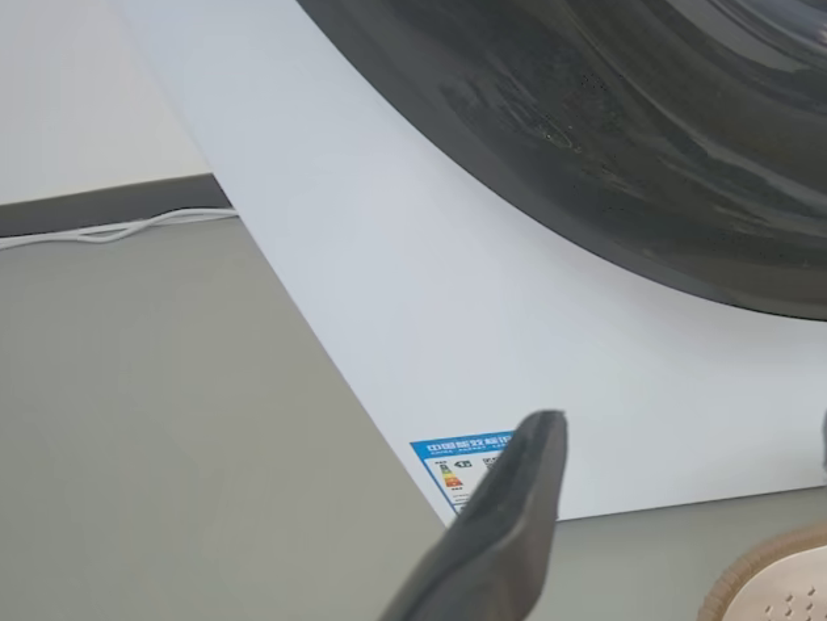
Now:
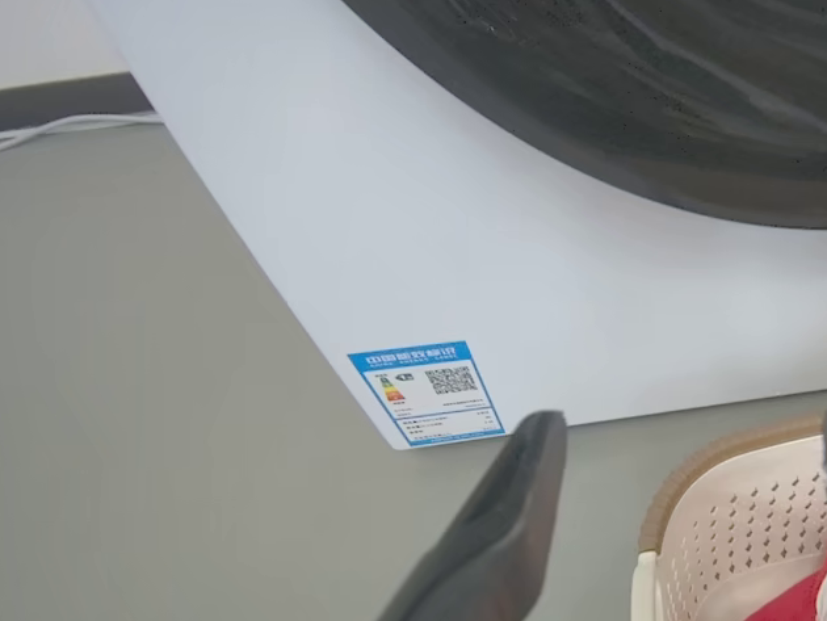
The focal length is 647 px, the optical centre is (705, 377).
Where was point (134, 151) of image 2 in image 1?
[227, 243]
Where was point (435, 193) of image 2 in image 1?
[495, 291]
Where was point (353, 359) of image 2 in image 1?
[415, 446]
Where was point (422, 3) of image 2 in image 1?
[486, 120]
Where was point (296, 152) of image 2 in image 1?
[367, 255]
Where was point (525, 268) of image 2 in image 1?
[580, 360]
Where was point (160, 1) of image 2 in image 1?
[250, 123]
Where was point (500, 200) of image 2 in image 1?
[557, 296]
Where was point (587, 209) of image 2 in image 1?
[641, 304]
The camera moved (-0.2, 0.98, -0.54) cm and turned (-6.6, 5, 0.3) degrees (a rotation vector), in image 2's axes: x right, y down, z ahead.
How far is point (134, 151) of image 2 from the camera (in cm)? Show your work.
In image 1: (227, 243)
Lens distortion: too large to triangulate
Estimated depth ≈ 74.1 cm
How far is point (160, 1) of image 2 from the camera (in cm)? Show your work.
In image 1: (250, 123)
Lens distortion: too large to triangulate
Estimated depth ≈ 20.7 cm
